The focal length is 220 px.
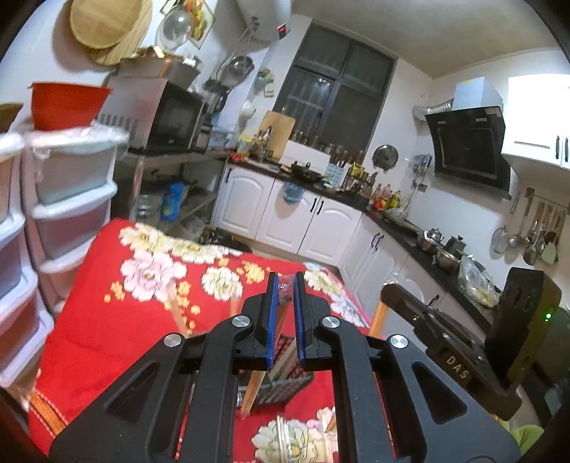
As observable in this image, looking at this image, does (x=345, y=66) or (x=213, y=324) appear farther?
(x=345, y=66)

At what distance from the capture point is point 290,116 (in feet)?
7.436

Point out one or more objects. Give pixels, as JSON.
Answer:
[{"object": "wooden handle", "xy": [255, 388]}]

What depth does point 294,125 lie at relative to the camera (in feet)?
7.403

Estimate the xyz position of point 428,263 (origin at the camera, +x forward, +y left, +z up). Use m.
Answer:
(0.905, -0.708, -0.177)

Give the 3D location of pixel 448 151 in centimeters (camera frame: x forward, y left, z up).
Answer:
(135.9, -135.5, 62.3)

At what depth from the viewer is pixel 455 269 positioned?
79.4 centimetres

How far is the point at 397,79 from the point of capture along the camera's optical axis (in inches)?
76.53

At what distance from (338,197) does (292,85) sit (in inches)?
57.51

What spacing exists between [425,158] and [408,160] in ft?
0.985

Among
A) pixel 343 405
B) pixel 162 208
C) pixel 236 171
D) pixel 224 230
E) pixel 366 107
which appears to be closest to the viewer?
pixel 343 405

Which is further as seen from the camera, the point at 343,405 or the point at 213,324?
the point at 213,324

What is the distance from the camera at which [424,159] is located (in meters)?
1.897

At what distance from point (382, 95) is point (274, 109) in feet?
4.297

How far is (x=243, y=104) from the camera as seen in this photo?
1.802 meters

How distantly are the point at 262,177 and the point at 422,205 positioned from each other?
151.8cm

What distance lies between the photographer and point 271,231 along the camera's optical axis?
1.951 meters

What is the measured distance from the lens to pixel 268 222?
191.6 cm
